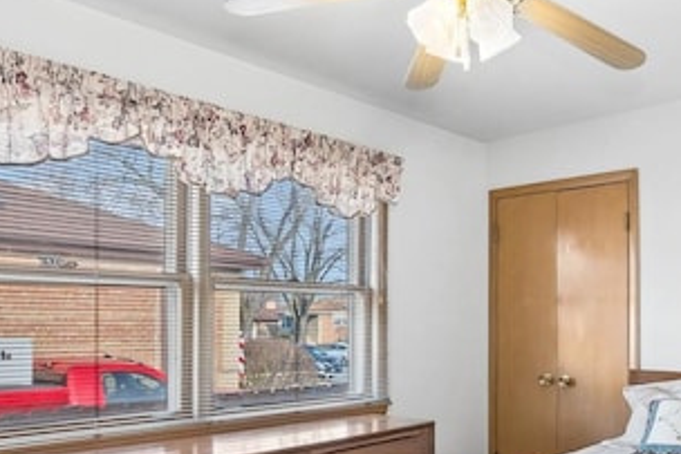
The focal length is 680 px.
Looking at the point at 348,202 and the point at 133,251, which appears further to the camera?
the point at 348,202

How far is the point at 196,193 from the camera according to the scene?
3.28 meters

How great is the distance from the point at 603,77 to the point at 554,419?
2.05 metres

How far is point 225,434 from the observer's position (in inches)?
121

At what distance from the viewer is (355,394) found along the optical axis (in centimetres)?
381

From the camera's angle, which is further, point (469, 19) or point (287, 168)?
point (287, 168)

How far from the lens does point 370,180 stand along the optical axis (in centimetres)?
386

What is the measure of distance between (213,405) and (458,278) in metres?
1.82

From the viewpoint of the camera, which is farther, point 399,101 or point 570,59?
point 399,101

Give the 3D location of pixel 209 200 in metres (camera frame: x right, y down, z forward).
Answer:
(-0.58, -0.11, 3.32)

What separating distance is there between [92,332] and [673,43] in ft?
9.15

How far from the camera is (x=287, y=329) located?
3607mm

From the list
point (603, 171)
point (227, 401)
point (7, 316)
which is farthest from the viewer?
point (603, 171)

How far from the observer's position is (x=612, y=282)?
381 centimetres

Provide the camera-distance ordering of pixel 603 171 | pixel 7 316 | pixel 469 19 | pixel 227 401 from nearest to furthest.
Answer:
pixel 469 19 < pixel 7 316 < pixel 227 401 < pixel 603 171

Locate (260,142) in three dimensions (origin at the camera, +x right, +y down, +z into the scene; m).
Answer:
(-0.35, -0.39, 3.44)

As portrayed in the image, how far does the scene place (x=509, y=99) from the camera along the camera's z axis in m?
3.77

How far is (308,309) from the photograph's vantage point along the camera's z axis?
3.71m

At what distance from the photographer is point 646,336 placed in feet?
11.8

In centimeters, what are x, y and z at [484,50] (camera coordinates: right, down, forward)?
(45, -53, 211)

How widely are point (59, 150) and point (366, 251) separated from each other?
1.66m

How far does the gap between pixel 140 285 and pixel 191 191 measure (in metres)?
0.48

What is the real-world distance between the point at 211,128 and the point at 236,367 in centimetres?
112
